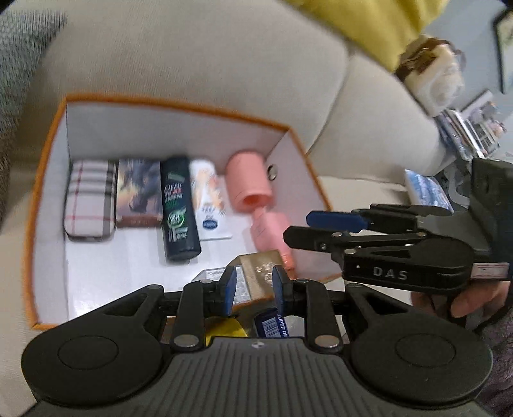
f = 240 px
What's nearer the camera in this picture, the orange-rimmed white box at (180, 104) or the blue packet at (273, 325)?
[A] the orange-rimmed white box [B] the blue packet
A
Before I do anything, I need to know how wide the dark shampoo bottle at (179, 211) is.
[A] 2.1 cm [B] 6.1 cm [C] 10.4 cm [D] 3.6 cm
D
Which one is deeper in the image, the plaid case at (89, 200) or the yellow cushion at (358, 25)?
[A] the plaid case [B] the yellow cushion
B
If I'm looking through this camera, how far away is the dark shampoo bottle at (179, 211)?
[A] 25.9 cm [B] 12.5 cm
A
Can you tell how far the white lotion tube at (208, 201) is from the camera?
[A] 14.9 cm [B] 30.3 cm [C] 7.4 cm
B
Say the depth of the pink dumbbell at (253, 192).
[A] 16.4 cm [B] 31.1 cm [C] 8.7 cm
B
